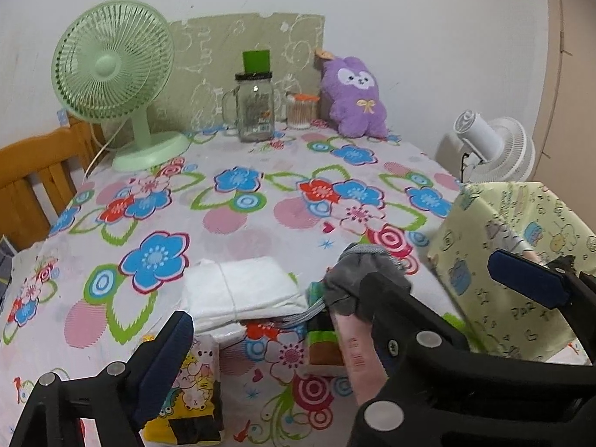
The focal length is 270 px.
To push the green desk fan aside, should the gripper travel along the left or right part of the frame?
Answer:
left
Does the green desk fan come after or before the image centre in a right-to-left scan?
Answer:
after
